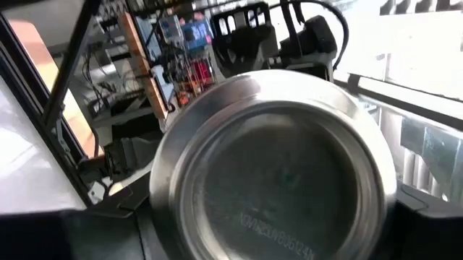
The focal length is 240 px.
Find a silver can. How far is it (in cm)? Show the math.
Location: (272, 181)
Endpoints: (153, 165), (393, 165)
Size in the image = 393 - 153 = 240 px
Actual size ≈ 6.8 cm
Distance from the camera = focal length * actual size / size in the image = 240 * 6.8 / 240 = 6.8 cm
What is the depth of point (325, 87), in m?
0.065
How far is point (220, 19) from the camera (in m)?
0.219
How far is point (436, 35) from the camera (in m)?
2.116
